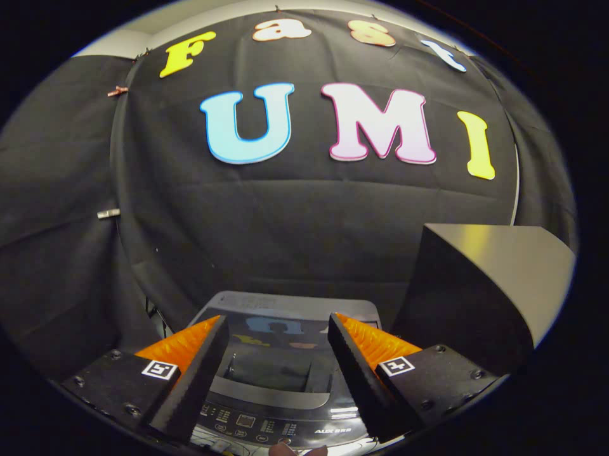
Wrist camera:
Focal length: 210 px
What distance separates the spot at pixel (203, 187) from the camera (centimeters)?
=> around 64 cm
What's the range from the camera to the spot at pixel (238, 95) (centimeters)?
=> around 55 cm
how far is the spot at pixel (203, 187) from the spot at pixel (184, 142) in real life
Give it in centimeters.
=> around 21 cm
please estimate depth for the spot at pixel (184, 142)
Give it in centimeters.
=> around 60 cm
Please verify whether the lens is less than 24 cm from the spot at pixel (319, 166).
=> no
Roughly how far is the spot at pixel (319, 166) from the spot at pixel (342, 121) in the actual scene (centimeters)?
=> around 19 cm
